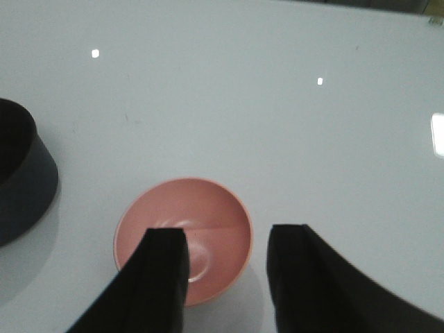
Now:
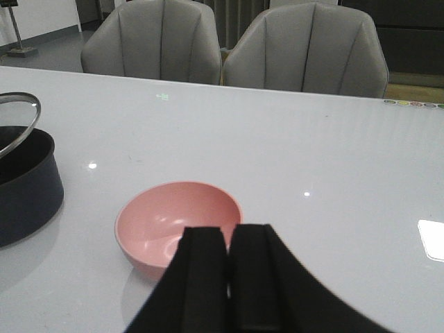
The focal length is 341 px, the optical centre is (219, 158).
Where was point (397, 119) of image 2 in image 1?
[438, 57]
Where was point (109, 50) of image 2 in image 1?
out of view
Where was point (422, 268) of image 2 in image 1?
[442, 275]
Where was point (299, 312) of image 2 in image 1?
on the gripper
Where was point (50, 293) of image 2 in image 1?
[55, 305]
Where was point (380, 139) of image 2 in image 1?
[415, 88]
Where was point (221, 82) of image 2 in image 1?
out of view
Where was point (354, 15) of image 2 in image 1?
out of view
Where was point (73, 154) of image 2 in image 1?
[63, 114]
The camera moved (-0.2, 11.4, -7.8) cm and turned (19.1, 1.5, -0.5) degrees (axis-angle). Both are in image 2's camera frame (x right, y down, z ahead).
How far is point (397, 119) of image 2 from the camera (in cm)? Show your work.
In image 1: (438, 57)
Lens distortion: small
Corrected for the turn = (438, 57) rotated by (-19.1, -1.5, 0.5) degrees = (418, 176)
Disparity in y = 176 - 119 = 57 px
Pixels from centre = 176 - 158 = 18 px
Depth = (focal length * move down - pixels from centre * move ahead) / disparity = (341 * 11.4 - 18 * (-7.8)) / 57 = (3887.4 - (-140.4)) / 57 = 4027.8 / 57 = 70.7 cm
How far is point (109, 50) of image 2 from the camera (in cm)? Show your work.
In image 1: out of view, so can't triangulate
Depth ~ 116.5 cm
